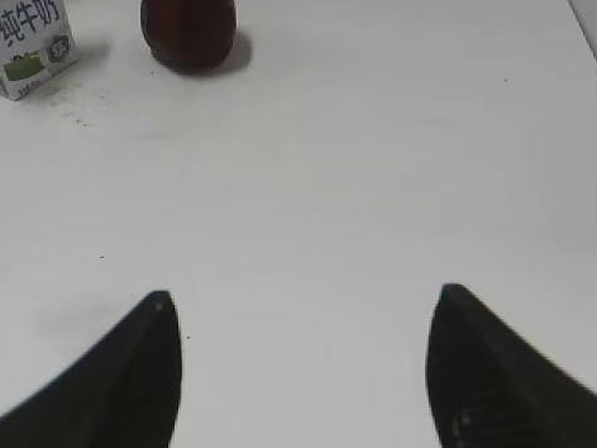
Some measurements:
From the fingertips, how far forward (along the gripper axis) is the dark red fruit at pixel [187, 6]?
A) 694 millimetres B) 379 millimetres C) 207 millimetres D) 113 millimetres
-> B
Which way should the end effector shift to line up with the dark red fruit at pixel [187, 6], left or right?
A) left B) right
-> A
